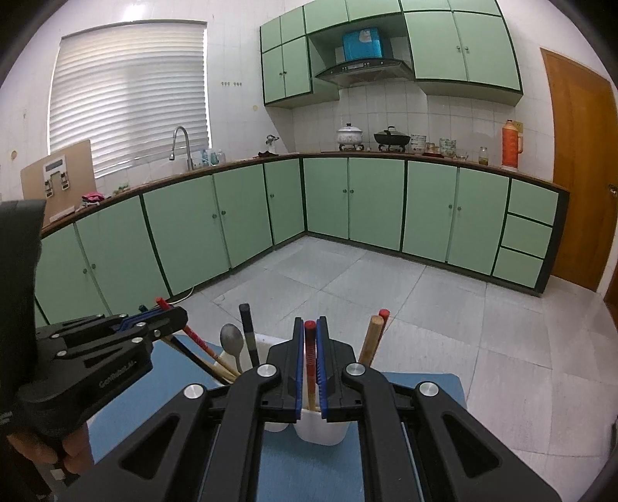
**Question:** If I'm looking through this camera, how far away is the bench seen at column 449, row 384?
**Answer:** around 29.6 centimetres

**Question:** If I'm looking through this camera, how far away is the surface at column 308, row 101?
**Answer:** around 204.7 centimetres

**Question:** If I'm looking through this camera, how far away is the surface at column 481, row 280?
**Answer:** around 136.8 centimetres

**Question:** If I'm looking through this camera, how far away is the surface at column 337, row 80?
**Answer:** around 166.9 centimetres

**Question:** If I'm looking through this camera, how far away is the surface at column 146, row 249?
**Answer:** around 115.4 centimetres

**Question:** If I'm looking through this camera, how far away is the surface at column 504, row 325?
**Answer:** around 96.1 centimetres

